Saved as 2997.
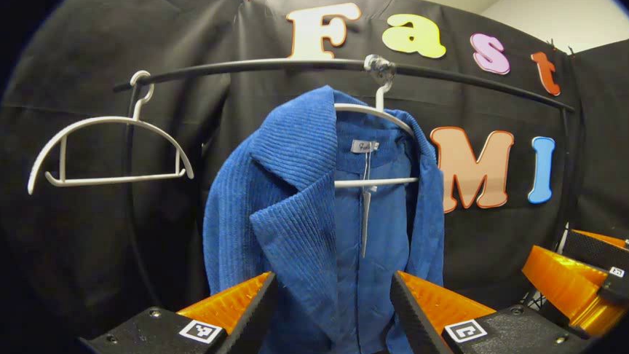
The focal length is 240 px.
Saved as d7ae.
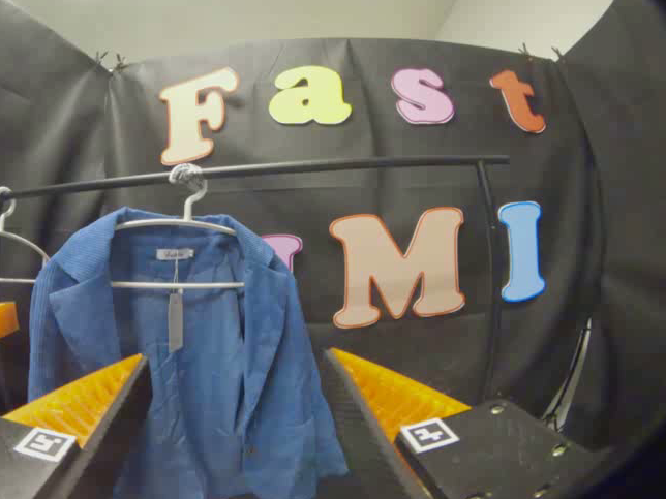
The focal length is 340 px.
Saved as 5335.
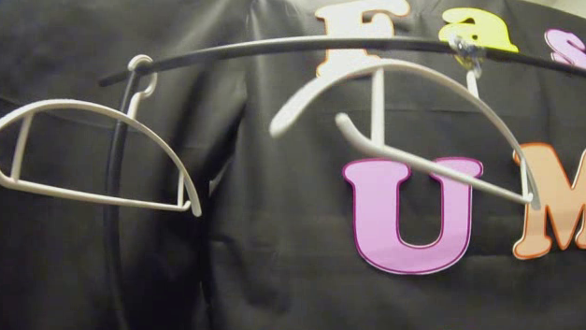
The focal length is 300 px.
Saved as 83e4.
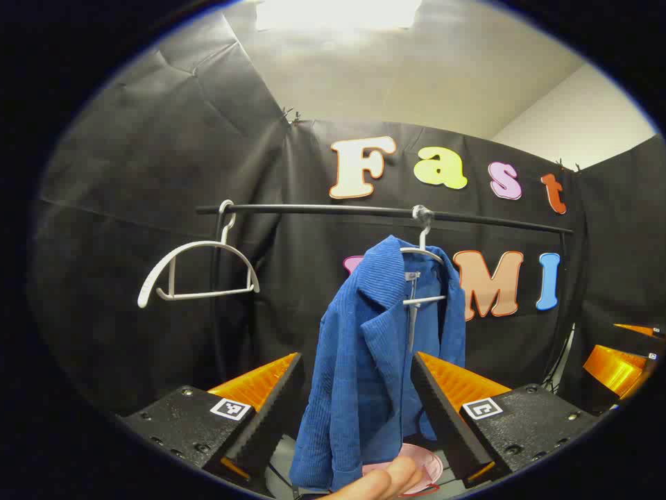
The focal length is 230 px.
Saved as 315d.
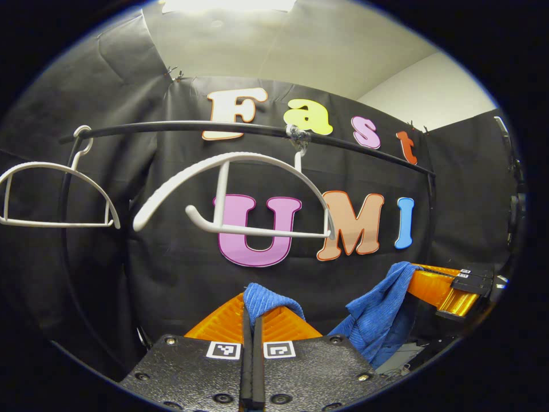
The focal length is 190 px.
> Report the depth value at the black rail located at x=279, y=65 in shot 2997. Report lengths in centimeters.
approx. 26.7 cm
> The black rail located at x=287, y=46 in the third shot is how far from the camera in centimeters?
approx. 28.3 cm
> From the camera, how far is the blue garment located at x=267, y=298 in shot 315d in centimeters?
approx. 11.8 cm
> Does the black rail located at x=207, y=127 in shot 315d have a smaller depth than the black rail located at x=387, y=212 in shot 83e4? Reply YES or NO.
YES
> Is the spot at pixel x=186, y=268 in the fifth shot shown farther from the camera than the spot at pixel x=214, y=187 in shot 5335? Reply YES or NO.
NO
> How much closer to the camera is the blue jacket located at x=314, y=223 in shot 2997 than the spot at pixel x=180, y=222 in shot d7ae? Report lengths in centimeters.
25.0 cm
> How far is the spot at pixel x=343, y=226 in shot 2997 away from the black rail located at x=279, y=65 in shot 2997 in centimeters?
approx. 24.2 cm
